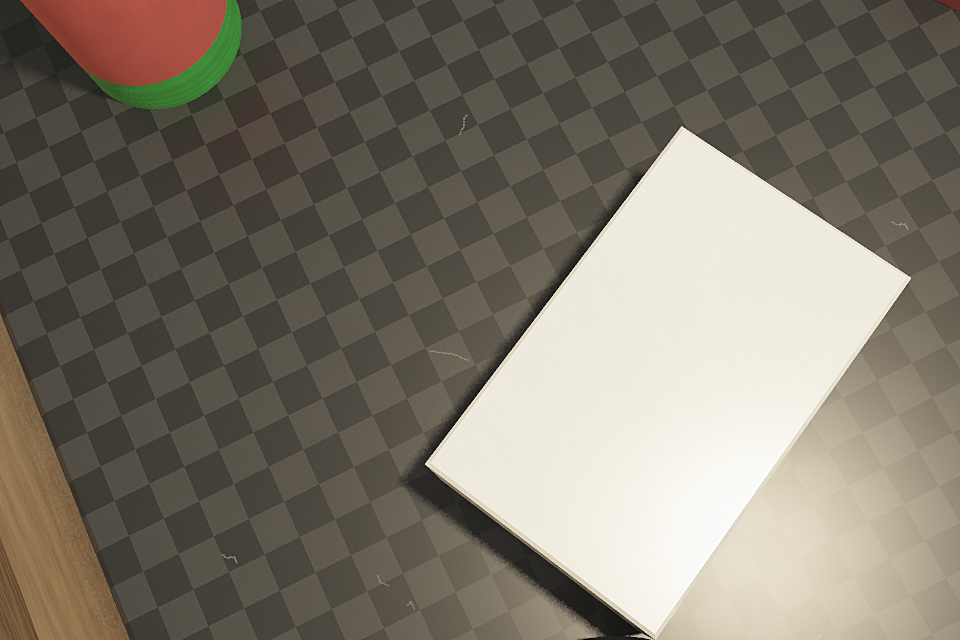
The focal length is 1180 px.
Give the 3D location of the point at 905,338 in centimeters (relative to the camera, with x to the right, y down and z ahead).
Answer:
(10.3, 0.4, 28.5)

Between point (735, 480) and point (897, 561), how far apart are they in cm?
6.0

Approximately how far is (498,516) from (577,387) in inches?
1.25

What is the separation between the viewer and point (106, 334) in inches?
11.75

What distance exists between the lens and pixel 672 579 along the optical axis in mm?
238

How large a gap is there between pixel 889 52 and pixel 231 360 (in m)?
0.185

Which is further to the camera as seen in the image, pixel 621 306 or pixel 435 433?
pixel 435 433

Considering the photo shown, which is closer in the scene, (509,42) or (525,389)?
(525,389)

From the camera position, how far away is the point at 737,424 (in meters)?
0.244

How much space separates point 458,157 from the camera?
0.994ft

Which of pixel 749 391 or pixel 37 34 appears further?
pixel 37 34

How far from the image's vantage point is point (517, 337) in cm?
29.1

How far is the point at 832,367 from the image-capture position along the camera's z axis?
0.805 ft

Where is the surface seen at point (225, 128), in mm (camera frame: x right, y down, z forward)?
(-67, -50, 309)

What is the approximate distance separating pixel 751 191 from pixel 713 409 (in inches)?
1.92

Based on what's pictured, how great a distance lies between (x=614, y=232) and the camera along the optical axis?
255mm

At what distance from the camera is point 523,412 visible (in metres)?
0.248
